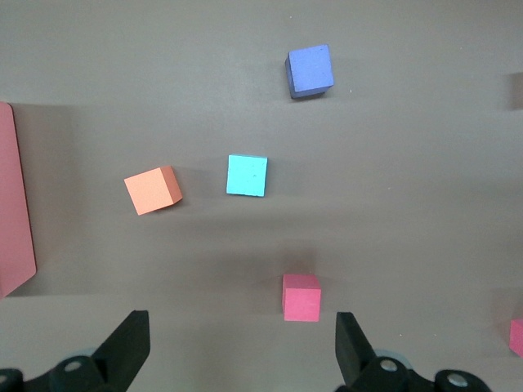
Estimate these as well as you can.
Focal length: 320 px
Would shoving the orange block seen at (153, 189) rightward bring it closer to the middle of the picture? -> yes
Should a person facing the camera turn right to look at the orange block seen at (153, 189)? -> yes
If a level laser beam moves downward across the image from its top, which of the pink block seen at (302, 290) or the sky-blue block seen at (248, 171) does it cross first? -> the sky-blue block
